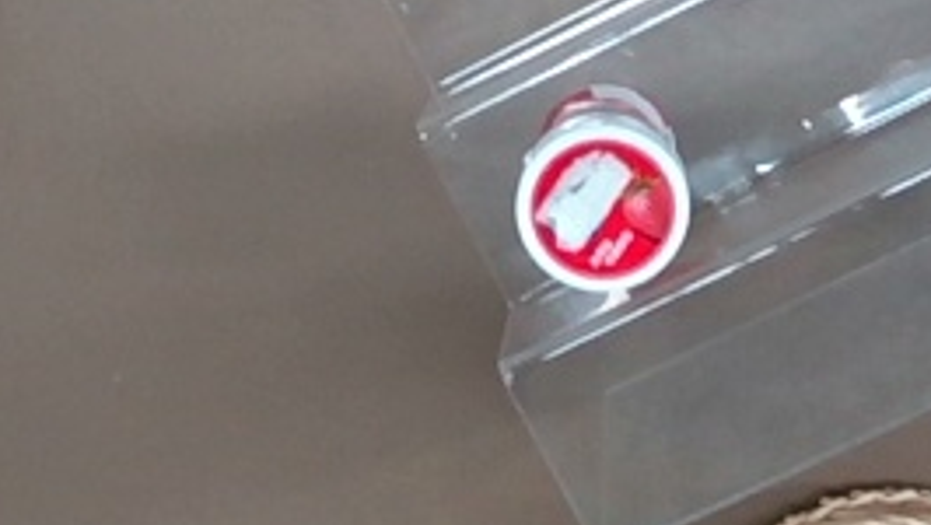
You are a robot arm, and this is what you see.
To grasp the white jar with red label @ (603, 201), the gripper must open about 5.3 cm.
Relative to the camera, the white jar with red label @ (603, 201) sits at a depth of 41.0 cm.
